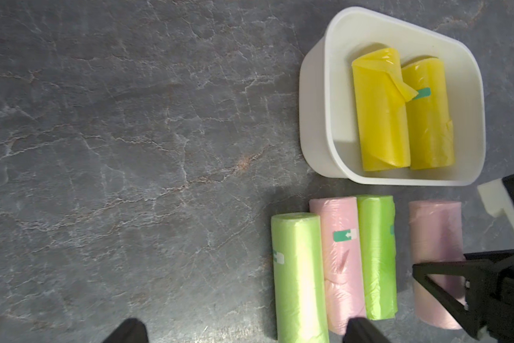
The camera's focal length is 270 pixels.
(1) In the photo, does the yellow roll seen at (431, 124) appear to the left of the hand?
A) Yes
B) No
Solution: B)
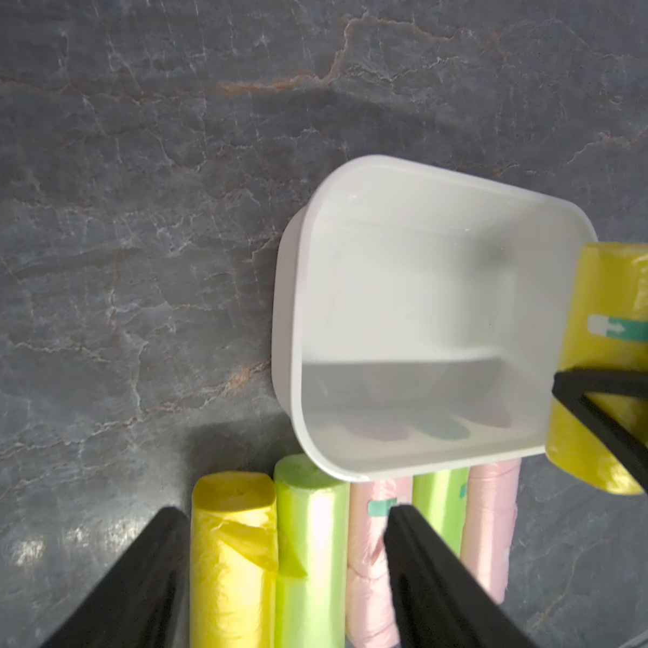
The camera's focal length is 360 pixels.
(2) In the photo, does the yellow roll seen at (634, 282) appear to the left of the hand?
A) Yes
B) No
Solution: B)
